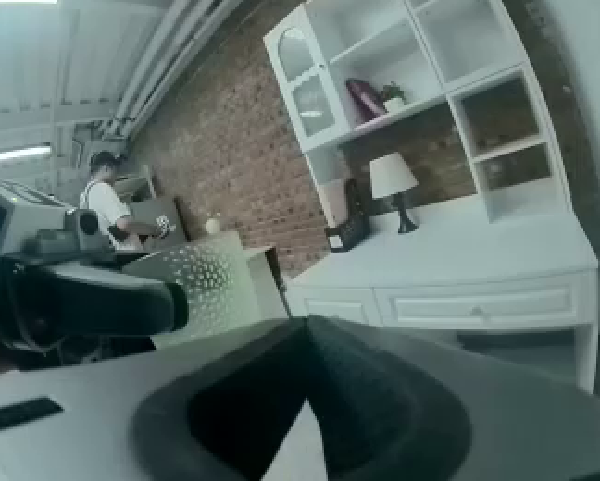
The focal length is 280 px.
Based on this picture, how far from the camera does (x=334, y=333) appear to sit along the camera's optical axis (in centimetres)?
10.0

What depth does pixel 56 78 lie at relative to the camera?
1966mm

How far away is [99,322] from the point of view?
0.110m

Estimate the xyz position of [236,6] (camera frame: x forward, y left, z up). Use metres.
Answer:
(1.560, 0.489, 1.671)

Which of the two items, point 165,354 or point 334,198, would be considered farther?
point 334,198

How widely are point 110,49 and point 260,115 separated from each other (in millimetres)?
1748

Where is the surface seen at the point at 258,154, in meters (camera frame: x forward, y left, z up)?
(1.945, 0.307, 0.617)

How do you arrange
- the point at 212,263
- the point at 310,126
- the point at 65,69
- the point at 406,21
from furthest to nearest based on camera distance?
the point at 65,69, the point at 310,126, the point at 406,21, the point at 212,263

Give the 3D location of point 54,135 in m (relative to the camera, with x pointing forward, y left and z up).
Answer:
(2.999, 3.453, 1.281)

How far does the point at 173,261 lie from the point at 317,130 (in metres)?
1.188

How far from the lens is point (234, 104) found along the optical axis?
1927 millimetres

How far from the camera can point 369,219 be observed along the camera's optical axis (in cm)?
146.1

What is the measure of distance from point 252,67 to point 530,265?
1911mm

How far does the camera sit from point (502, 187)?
0.971 metres

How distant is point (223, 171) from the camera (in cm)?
229.4

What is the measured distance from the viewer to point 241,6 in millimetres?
1534

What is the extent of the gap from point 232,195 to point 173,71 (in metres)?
1.264

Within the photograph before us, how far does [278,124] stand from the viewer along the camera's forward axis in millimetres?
1724

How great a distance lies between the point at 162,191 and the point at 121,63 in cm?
157.6

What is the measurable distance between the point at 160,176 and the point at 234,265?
356.0cm

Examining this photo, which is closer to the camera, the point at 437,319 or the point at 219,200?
the point at 437,319

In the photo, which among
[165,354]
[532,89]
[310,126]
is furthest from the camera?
[310,126]
